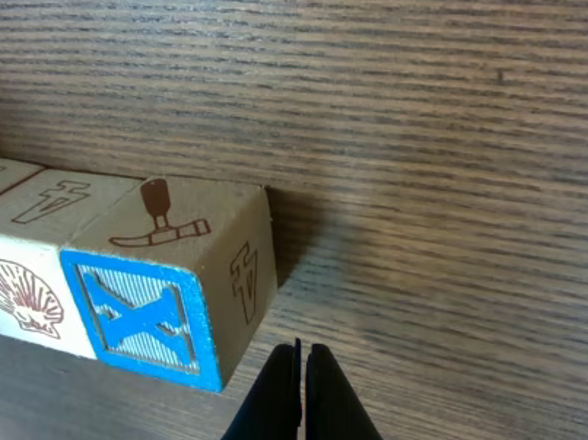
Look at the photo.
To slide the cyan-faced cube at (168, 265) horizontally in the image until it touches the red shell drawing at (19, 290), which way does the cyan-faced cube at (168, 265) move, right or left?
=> left
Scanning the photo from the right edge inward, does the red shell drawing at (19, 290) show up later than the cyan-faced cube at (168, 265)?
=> yes
